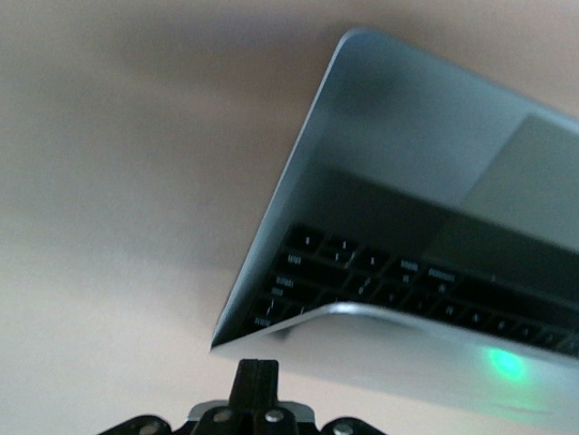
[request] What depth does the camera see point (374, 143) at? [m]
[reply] 0.181m
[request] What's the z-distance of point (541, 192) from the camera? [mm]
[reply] 196mm
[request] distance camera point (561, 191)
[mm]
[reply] 196mm
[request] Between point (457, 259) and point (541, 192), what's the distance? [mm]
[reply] 51mm
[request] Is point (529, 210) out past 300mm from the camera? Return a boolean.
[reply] false
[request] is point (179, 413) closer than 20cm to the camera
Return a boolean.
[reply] false
